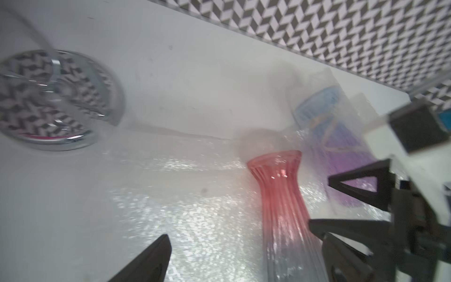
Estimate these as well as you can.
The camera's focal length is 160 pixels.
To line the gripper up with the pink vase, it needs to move 6.5 centimeters right.
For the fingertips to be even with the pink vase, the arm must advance 18.3 centimeters.
